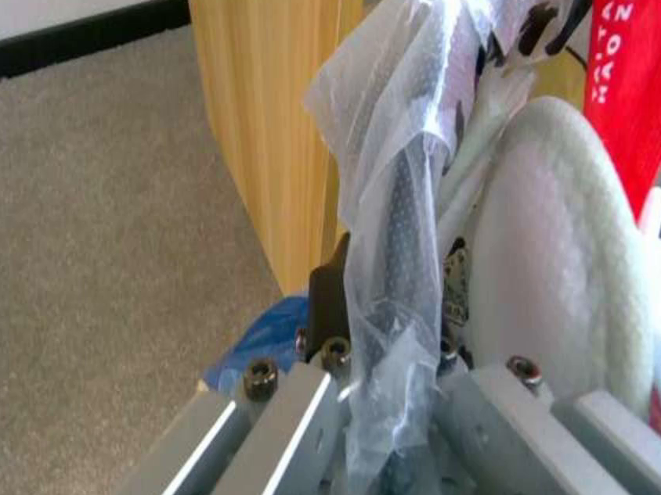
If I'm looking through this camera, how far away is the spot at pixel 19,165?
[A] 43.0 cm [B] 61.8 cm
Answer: B
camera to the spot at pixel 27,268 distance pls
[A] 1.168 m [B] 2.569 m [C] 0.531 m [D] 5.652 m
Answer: C
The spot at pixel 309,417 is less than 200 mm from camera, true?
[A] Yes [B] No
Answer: A
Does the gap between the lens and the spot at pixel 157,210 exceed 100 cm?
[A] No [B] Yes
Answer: A
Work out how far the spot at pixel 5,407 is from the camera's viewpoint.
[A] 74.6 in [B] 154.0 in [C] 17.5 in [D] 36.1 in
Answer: C
